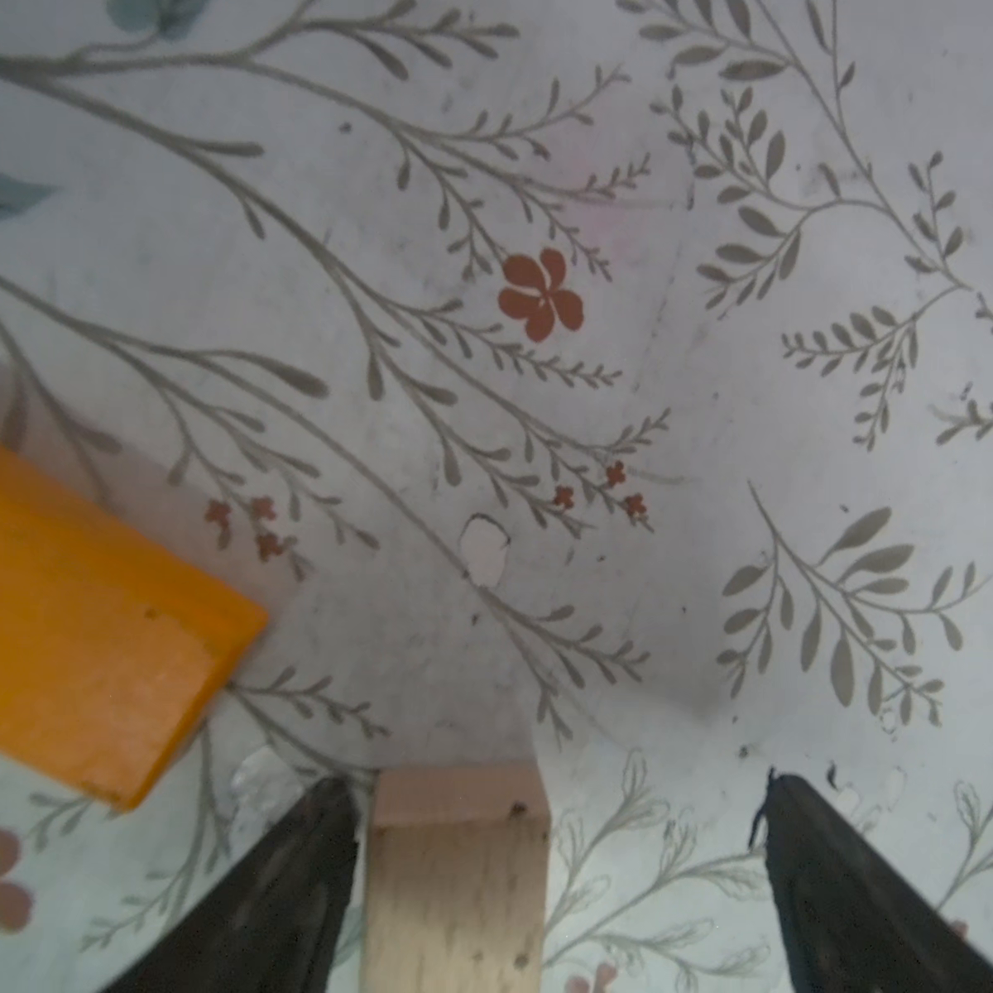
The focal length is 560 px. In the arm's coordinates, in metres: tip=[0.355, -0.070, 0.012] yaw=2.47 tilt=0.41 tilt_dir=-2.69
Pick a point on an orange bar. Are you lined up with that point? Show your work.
Orange bar: at (16, 584)
Spot straight below the gripper: (557, 791)
Offset right in the picture ≈ -0.072 m
Offset up in the picture ≈ 0.042 m
Picture right, in the arm's axes = (cos(yaw), sin(yaw)) = (cos(2.47), sin(2.47)) = (-0.783, 0.622)
Picture up, in the arm's axes = (-sin(yaw), cos(yaw)) = (-0.622, -0.783)
Move = offset right * picture right + offset up * picture up = -0.072 * (-0.783, 0.622) + 0.042 * (-0.622, -0.783) = (0.030, -0.078) m
Goal = tip + move = (0.355, -0.070) + (0.030, -0.078) = (0.385, -0.148) m
Distance to move = sqrt(0.030^2 + (-0.078)^2) = 0.084 m
Lined up (within 0.02 m)? 0.084 >= 0.02, so no
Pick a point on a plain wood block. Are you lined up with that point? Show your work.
Plain wood block: at (455, 878)
Spot straight below the gripper: (557, 791)
Offset right in the picture ≈ -0.018 m
Offset up in the picture ≈ -0.005 m
Picture right, in the arm's axes = (cos(yaw), sin(yaw)) = (cos(2.47), sin(2.47)) = (-0.783, 0.622)
Picture up, in the arm's axes = (-sin(yaw), cos(yaw)) = (-0.622, -0.783)
Move = offset right * picture right + offset up * picture up = -0.018 * (-0.783, 0.622) + (-0.005) * (-0.622, -0.783) = (0.017, -0.007) m
Goal = tip + move = (0.355, -0.070) + (0.017, -0.007) = (0.372, -0.077) m
Distance to move = sqrt(0.017^2 + (-0.007)^2) = 0.018 m
Lined up (within 0.02 m)? 0.018 < 0.02, so yes
